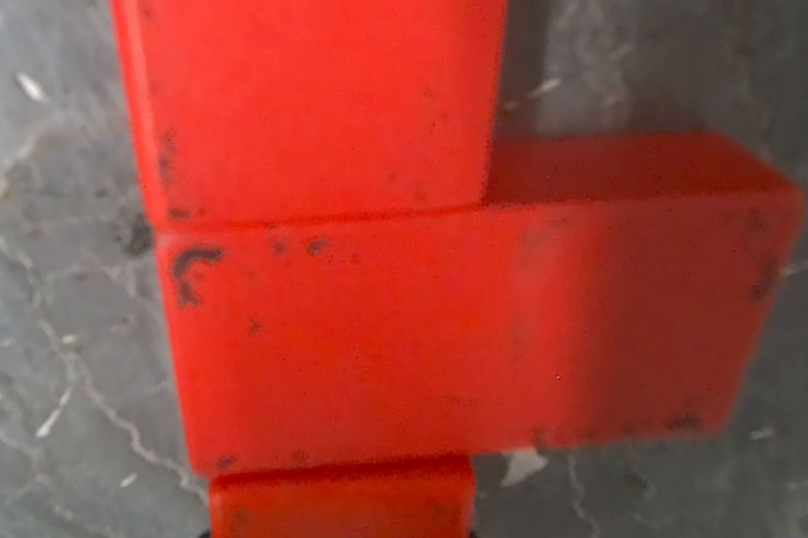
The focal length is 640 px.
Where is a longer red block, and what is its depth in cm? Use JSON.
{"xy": [553, 317], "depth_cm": 6.6}
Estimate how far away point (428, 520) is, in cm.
7.5
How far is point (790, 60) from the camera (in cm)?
7.3
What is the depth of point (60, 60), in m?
0.07
